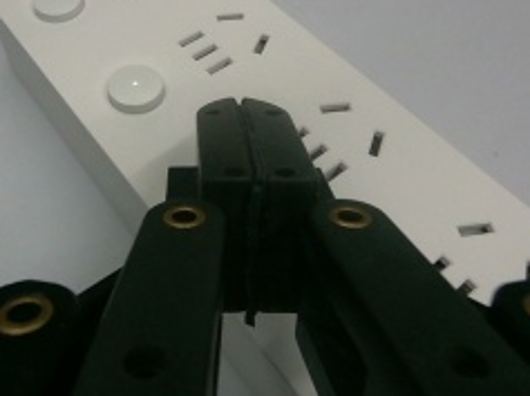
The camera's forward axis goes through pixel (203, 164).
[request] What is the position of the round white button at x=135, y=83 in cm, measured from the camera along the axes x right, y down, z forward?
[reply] (-1.7, -2.0, 12.3)
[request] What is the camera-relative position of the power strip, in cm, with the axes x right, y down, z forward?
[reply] (-1.7, -3.6, 13.6)
